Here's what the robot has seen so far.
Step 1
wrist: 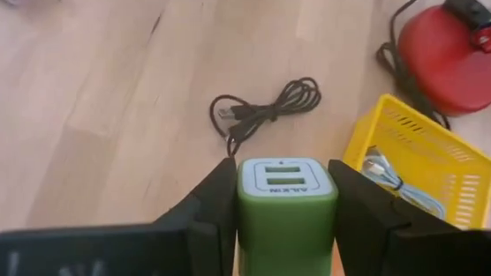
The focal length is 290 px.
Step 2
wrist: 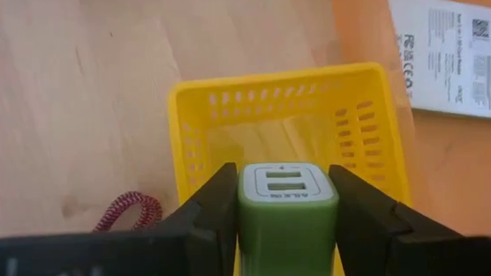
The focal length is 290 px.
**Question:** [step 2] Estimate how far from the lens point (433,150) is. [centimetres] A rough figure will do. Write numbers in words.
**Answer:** Twenty-one centimetres.

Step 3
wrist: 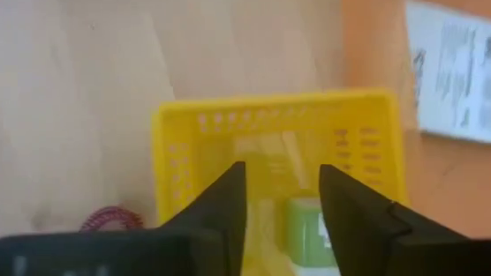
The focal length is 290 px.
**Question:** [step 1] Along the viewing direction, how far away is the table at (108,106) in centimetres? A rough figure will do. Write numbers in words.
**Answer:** Twenty-seven centimetres.

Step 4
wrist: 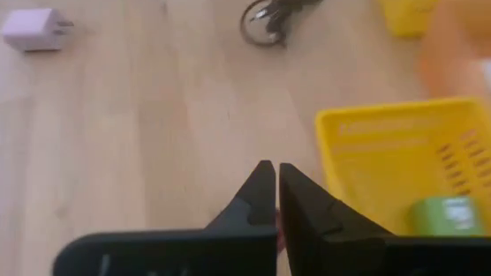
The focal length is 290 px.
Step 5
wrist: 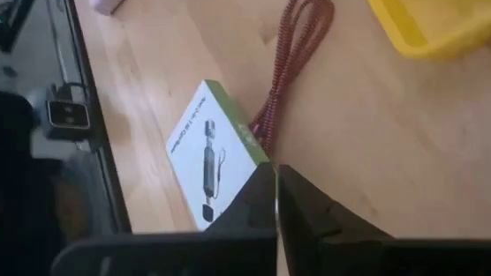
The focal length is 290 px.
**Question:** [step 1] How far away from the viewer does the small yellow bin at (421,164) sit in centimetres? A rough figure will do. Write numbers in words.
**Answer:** Thirty-three centimetres.

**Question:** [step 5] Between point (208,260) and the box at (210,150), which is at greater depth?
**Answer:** The box at (210,150).

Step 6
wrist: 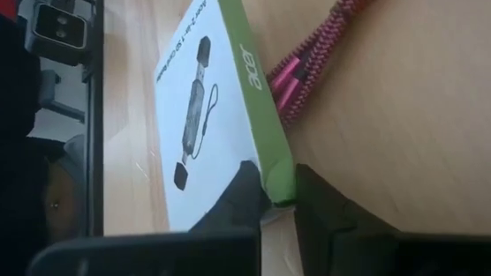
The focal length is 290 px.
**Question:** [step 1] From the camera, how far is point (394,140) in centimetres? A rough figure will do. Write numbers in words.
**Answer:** Thirty-two centimetres.

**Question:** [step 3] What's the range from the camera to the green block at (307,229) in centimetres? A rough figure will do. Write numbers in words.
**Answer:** Fifteen centimetres.

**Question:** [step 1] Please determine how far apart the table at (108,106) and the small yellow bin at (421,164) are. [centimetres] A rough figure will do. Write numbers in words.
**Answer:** Thirty-five centimetres.

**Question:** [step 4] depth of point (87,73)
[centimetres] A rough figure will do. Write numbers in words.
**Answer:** Twenty-nine centimetres.

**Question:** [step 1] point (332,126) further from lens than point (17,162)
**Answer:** Yes.

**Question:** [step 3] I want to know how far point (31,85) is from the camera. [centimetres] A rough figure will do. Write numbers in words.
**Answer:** Sixteen centimetres.

